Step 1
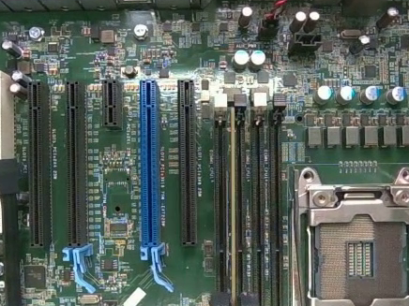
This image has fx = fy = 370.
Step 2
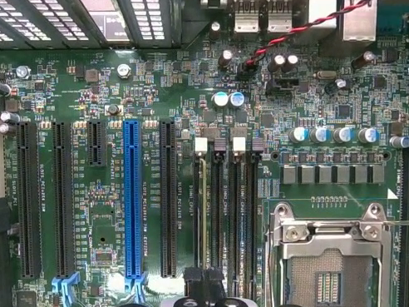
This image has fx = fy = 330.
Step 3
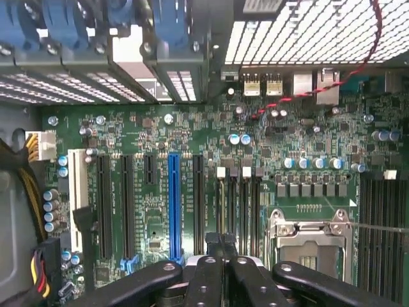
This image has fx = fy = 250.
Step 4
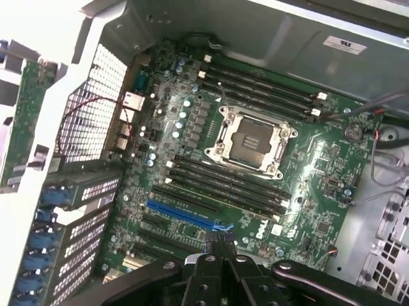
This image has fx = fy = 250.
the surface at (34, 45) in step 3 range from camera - 10.1 centimetres
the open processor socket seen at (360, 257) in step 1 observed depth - 20.0 centimetres
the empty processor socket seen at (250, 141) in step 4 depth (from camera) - 31.7 centimetres
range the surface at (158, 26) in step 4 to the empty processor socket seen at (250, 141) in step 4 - 16.8 centimetres
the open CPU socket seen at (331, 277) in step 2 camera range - 19.7 centimetres
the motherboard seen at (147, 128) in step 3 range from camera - 21.7 centimetres
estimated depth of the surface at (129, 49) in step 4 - 25.5 centimetres
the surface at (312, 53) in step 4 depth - 23.7 centimetres
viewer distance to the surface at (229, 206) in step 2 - 19.4 centimetres
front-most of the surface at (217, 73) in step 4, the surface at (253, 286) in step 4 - the surface at (253, 286) in step 4
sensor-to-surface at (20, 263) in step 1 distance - 20.4 centimetres
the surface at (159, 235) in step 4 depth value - 32.9 centimetres
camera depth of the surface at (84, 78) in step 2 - 18.9 centimetres
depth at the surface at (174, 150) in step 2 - 18.9 centimetres
